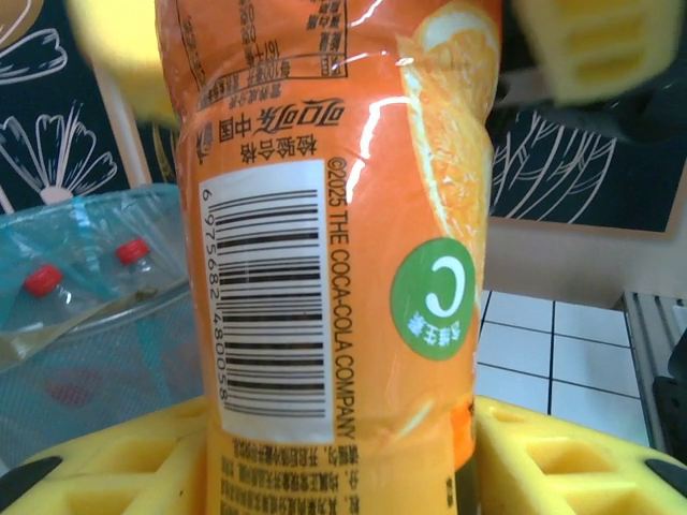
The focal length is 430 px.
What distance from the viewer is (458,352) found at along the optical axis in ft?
0.203

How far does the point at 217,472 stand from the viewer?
6.2cm

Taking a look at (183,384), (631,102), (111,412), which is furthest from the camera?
(183,384)

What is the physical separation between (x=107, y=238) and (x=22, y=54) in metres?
0.284

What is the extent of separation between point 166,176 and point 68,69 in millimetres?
217

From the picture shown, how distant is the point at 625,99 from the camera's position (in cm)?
18.8

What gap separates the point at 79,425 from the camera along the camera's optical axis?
0.264 m

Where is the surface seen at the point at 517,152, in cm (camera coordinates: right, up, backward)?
(28.6, 17.3, -68.4)

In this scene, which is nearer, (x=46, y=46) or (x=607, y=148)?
(x=46, y=46)

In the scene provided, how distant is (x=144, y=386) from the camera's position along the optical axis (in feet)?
0.886

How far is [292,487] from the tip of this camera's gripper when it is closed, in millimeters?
40

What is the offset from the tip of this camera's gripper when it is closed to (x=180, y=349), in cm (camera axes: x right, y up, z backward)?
(-10.7, -2.4, -18.3)

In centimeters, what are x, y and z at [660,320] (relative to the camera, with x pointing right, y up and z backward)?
(48.0, -9.1, -63.1)

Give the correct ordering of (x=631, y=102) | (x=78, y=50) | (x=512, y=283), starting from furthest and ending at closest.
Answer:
(x=512, y=283) > (x=78, y=50) > (x=631, y=102)

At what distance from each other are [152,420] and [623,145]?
729 millimetres

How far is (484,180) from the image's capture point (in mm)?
67

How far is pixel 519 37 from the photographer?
119mm

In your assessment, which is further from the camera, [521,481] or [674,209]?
[674,209]

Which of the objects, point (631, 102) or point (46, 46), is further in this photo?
point (46, 46)

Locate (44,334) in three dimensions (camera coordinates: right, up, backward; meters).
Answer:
(-0.157, -0.039, -0.223)

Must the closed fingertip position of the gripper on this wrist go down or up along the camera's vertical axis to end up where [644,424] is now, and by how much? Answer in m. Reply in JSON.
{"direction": "down", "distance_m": 0.151}

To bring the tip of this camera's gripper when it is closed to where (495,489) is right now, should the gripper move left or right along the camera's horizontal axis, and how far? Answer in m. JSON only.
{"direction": "right", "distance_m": 0.023}

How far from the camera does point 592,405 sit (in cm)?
50.3

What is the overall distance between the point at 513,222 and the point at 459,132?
2.399 ft

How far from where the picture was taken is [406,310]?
5.7cm

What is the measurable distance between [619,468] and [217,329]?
62 millimetres

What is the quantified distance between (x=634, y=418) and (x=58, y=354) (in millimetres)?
566
